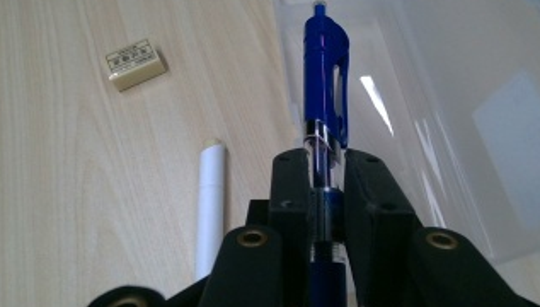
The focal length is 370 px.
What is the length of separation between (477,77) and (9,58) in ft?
0.943

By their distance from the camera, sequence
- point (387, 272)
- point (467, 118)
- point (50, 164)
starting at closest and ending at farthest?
point (387, 272) < point (467, 118) < point (50, 164)

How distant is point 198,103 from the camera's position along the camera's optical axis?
225 mm

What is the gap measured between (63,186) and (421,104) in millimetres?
206

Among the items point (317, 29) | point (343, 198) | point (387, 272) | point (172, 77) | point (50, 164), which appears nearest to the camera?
point (387, 272)

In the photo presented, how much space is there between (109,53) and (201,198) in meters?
0.115

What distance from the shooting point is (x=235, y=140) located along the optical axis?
0.692 feet

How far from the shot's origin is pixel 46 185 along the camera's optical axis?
0.683ft

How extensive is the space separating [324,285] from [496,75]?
0.124 metres

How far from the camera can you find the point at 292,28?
0.247 metres

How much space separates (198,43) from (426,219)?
0.177m

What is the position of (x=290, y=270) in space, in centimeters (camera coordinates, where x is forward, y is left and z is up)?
(7.5, -0.4, -2.4)

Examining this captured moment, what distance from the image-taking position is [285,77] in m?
0.228

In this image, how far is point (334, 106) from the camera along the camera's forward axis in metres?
0.110

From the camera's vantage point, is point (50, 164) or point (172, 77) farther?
point (172, 77)

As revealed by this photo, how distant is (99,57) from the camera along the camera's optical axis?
0.818 feet

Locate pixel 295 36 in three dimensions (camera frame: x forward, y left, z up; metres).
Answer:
(0.243, -0.017, 0.077)

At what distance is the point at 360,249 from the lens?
0.258 feet

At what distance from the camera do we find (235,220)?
189 millimetres

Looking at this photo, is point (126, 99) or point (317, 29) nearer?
point (317, 29)

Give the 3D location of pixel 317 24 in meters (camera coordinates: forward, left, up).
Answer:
(0.118, -0.015, 0.041)

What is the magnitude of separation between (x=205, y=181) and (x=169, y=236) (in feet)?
0.107

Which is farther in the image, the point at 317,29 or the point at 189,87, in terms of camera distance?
the point at 189,87
